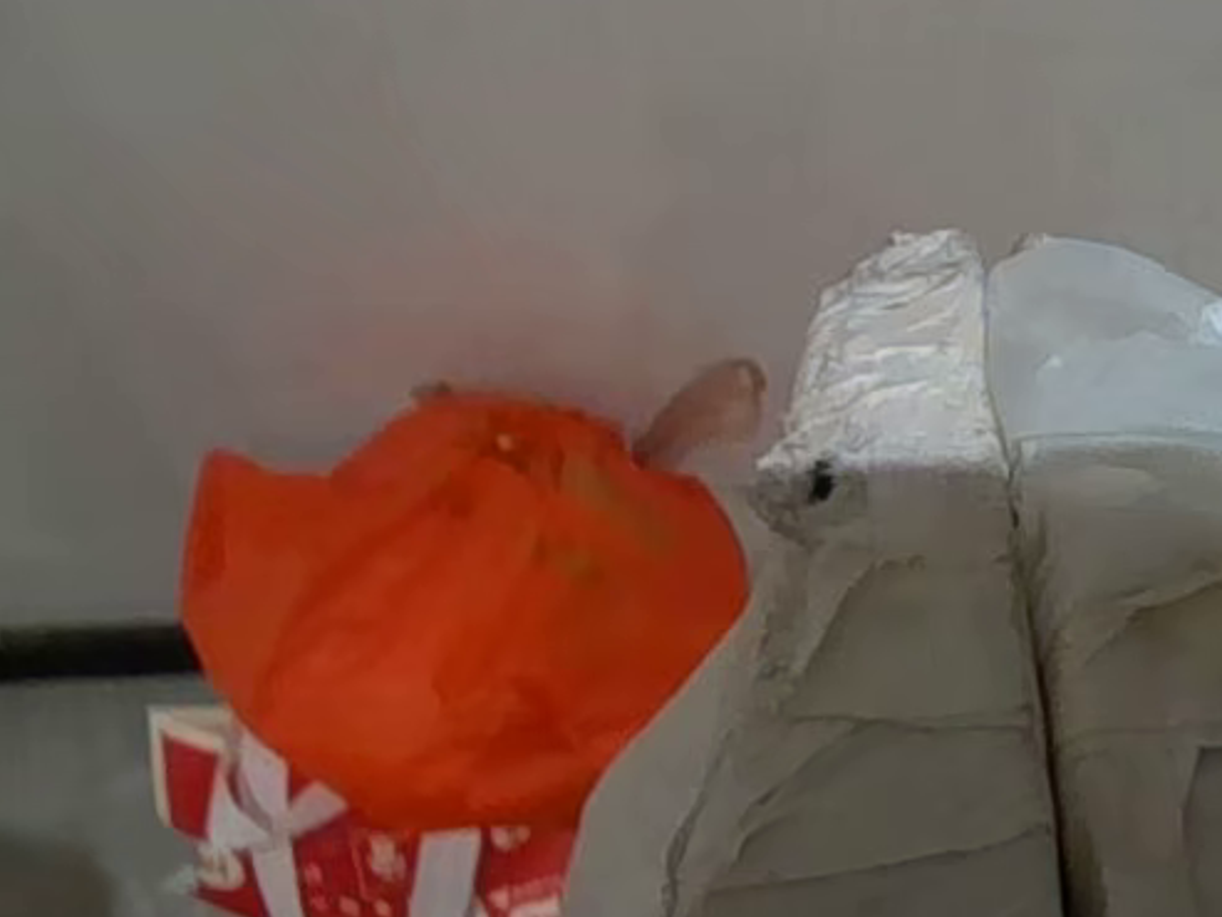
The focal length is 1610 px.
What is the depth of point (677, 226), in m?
0.70
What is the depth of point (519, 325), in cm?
75.5
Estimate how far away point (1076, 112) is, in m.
0.66
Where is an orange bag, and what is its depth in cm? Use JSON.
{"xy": [467, 591], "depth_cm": 66.2}
